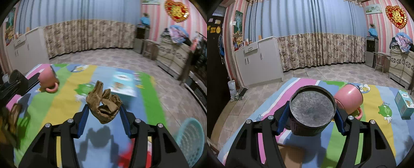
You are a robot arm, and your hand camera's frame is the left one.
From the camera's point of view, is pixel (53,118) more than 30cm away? no
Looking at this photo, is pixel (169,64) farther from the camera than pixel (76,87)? yes
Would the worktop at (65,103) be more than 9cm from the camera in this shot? yes
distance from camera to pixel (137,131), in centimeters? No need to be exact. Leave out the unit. 6
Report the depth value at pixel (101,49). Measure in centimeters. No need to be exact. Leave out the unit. 235
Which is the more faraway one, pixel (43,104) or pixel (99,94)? pixel (43,104)
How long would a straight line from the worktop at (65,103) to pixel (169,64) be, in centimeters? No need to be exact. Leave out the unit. 204
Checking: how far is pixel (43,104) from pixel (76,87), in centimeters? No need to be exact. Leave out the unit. 14
